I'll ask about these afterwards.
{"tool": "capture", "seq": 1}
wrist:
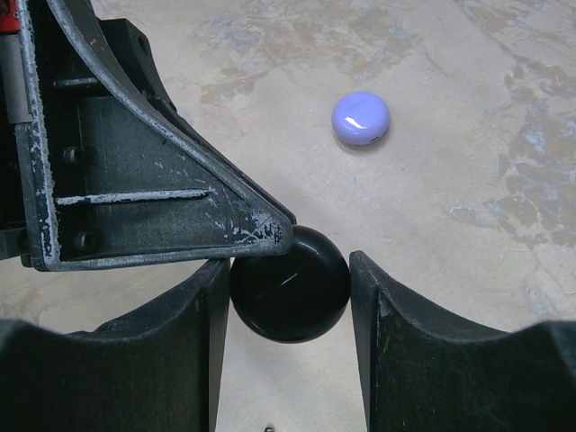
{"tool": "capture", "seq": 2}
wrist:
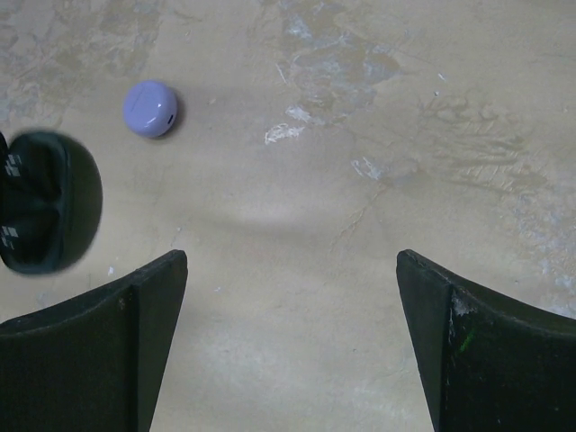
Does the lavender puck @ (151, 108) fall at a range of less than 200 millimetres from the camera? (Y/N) N.
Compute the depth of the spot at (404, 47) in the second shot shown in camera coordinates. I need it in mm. About 263 millimetres.
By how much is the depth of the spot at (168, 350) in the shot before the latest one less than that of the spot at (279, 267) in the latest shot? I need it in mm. 207 millimetres.
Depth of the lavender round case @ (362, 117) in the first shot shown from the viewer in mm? About 299 millimetres.
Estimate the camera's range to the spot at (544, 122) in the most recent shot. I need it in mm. About 233 millimetres.
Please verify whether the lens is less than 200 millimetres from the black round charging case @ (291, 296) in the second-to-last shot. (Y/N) Y.
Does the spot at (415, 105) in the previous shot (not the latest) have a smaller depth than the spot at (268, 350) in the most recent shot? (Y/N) N.
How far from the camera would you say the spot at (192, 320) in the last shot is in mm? About 289 millimetres.
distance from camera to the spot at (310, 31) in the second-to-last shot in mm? About 367 millimetres.
